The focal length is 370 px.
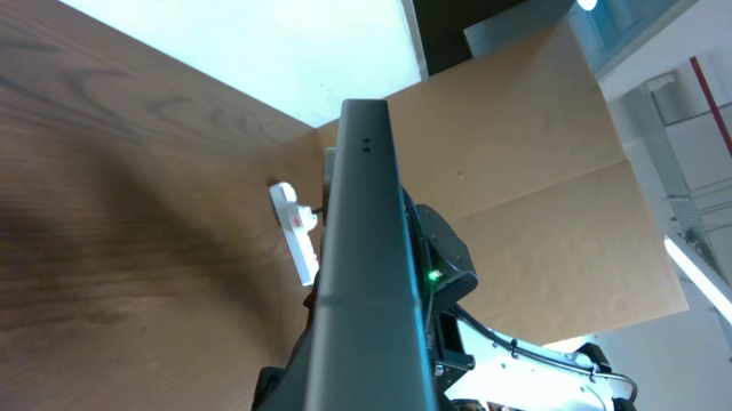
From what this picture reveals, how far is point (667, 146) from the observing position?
2.968m

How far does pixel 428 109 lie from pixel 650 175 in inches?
119.99

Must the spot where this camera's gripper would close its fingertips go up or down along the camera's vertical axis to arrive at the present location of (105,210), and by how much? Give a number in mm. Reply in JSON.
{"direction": "up", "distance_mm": 29}

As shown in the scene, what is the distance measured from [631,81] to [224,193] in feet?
9.767

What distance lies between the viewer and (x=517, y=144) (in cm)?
98.8

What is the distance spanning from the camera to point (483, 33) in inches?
35.64

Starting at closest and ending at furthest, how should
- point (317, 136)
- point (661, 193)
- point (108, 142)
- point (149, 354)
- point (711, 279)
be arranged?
point (149, 354) → point (108, 142) → point (317, 136) → point (711, 279) → point (661, 193)

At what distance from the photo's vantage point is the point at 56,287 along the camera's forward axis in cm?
30.4

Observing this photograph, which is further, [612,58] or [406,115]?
[612,58]

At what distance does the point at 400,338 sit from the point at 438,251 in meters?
0.186

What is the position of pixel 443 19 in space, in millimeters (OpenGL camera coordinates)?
(158, 398, -789)

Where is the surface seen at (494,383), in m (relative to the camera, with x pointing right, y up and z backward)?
(0.105, -0.148, -0.308)

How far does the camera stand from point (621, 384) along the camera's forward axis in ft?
1.230

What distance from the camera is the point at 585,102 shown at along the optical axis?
93.6 cm

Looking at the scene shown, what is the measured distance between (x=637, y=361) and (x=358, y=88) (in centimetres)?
333.0

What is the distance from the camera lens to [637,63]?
2235 mm

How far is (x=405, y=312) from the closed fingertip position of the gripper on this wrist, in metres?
0.033

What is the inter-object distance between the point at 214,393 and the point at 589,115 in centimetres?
100.1

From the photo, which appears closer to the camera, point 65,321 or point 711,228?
point 65,321

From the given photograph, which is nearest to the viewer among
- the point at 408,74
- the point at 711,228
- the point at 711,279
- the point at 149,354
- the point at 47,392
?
the point at 47,392

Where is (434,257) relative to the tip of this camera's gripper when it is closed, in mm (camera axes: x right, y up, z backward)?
(43, 0, -147)

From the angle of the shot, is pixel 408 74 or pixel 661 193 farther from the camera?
pixel 661 193

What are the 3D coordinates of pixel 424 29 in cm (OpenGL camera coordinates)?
(12.0, 38.1, -79.6)

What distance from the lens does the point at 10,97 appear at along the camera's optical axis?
1.061 feet

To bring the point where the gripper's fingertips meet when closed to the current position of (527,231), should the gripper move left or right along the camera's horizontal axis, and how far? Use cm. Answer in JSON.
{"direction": "right", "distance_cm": 42.2}

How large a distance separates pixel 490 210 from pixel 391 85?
0.440 metres

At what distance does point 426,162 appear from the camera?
1.063 m
